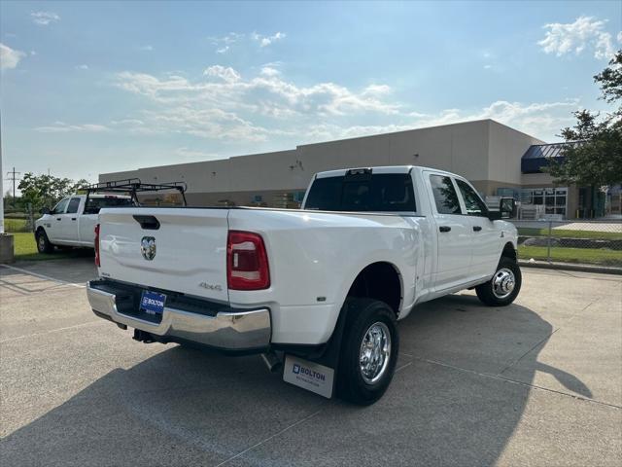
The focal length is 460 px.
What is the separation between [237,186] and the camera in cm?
4866

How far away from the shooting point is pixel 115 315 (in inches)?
147

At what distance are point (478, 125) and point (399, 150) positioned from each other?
6.19 m

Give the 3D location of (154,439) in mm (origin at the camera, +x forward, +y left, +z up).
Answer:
(3121, 1072, -1404)

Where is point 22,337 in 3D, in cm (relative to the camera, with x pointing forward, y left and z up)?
(546, 344, -124)

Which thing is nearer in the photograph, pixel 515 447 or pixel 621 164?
pixel 515 447

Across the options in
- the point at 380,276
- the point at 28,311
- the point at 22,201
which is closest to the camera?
the point at 380,276

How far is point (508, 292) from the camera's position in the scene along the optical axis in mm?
7328

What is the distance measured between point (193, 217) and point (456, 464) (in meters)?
2.36

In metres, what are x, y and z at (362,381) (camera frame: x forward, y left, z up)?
(3.49, -0.39, -1.13)

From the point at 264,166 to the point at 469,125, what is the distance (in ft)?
69.0

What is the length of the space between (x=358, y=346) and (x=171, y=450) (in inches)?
57.5

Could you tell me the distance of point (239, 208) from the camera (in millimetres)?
3057

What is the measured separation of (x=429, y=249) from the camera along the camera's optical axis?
470 centimetres

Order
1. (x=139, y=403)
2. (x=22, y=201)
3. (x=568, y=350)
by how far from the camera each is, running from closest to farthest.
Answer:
(x=139, y=403)
(x=568, y=350)
(x=22, y=201)

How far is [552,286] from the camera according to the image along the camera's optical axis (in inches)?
368

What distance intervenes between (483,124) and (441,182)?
28.4 m

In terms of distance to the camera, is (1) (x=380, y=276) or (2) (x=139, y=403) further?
(1) (x=380, y=276)

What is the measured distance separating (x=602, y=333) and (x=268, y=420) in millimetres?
4732

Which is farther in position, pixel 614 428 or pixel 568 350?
pixel 568 350

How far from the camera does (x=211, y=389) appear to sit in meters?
3.94

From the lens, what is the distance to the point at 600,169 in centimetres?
1952

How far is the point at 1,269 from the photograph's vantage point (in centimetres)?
1111
